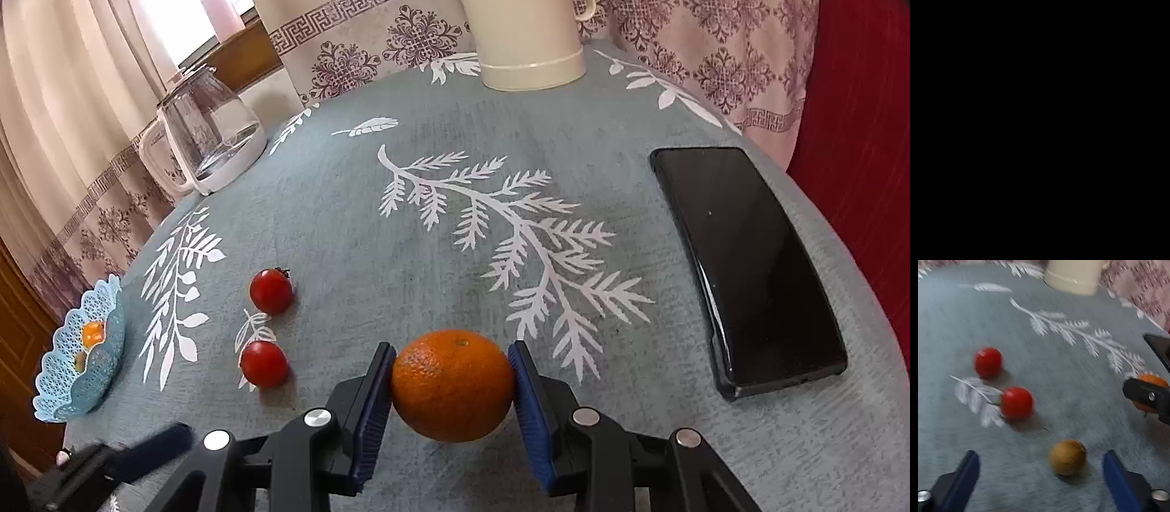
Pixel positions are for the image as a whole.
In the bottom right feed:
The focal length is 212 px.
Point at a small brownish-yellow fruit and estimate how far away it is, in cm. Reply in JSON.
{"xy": [1068, 457], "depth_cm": 13.6}
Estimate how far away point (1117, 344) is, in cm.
28.6
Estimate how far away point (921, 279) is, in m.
0.373
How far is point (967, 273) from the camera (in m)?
0.407
